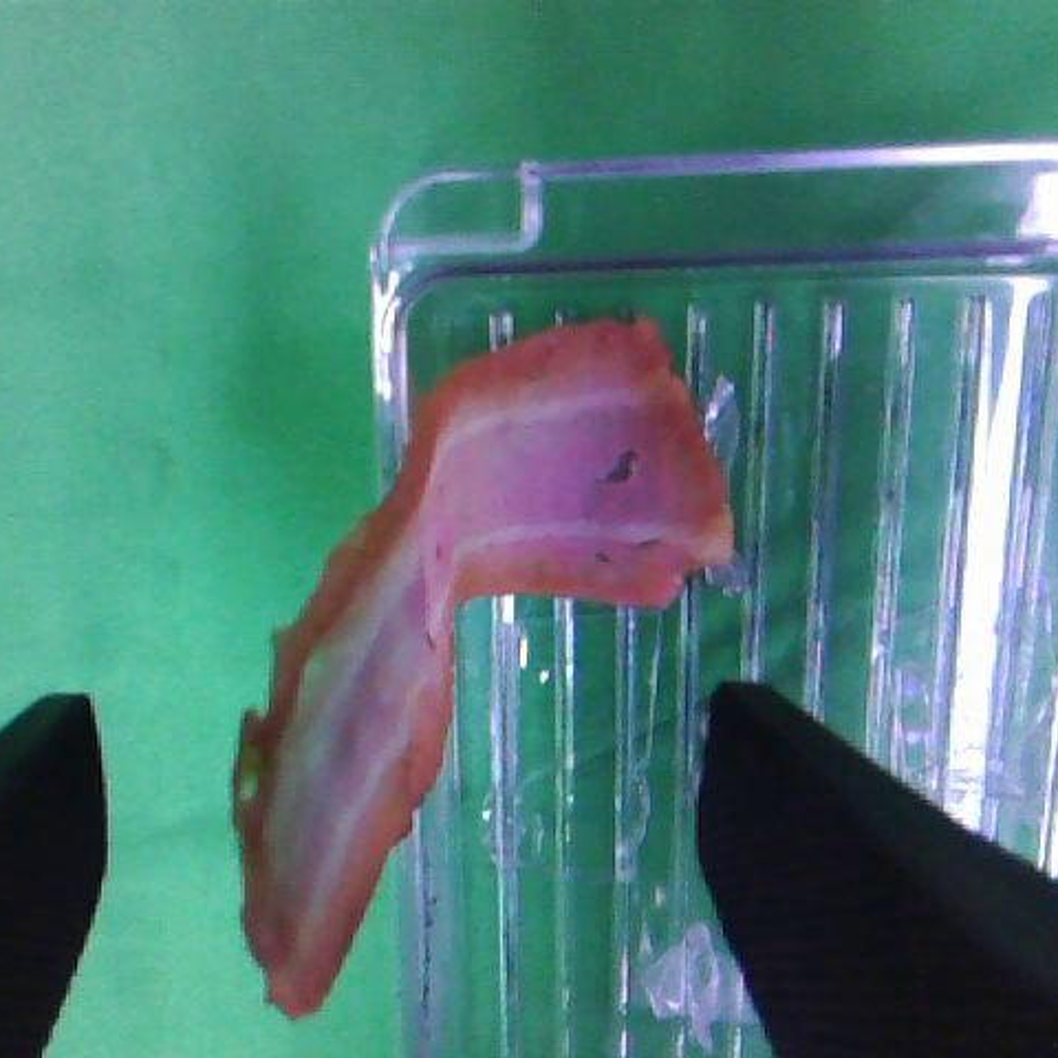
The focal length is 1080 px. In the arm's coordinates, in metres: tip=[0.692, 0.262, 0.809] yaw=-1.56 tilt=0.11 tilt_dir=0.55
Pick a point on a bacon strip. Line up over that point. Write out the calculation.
Bacon strip: at (457, 574)
Where the gripper would land: (399, 728)
Gap right in the image: about 0.008 m
Gap up in the image: about -0.002 m
Image right, in the arm's axes = (cos(yaw), sin(yaw)) = (cos(-1.56), sin(-1.56)) = (0.011, -1.000)
Image up, in the arm's axes = (-sin(yaw), cos(yaw)) = (1.000, 0.011)
Move = gap right * image right + gap up * image up = 0.008 * (0.011, -1.000) + (-0.002) * (1.000, 0.011) = (-0.002, -0.008) m
Target = tip + move = (0.692, 0.262) + (-0.002, -0.008) = (0.690, 0.254) m
Distance to move = sqrt((-0.002)^2 + (-0.008)^2) = 0.008 m
Lined up already (within 0.02 m)? 0.008 < 0.02, so yes
